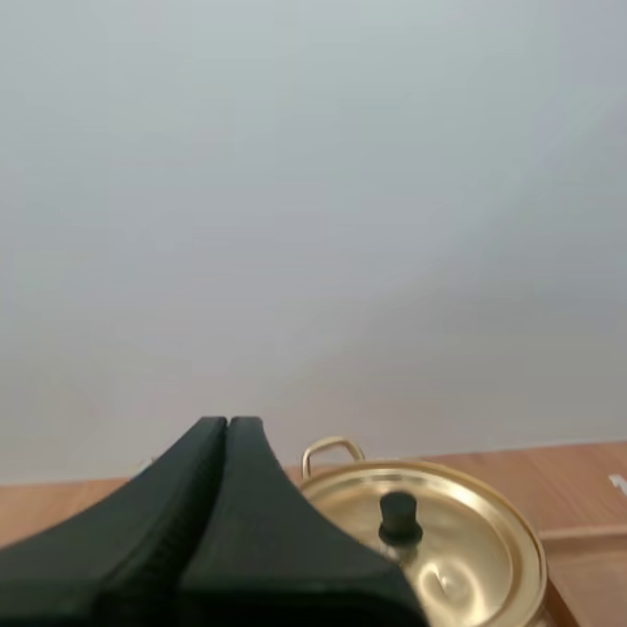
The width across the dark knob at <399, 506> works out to 0.021 metres.
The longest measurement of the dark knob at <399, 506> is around 0.031 metres.
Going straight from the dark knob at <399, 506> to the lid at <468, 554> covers 0.050 metres.
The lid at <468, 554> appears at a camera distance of 0.305 metres.
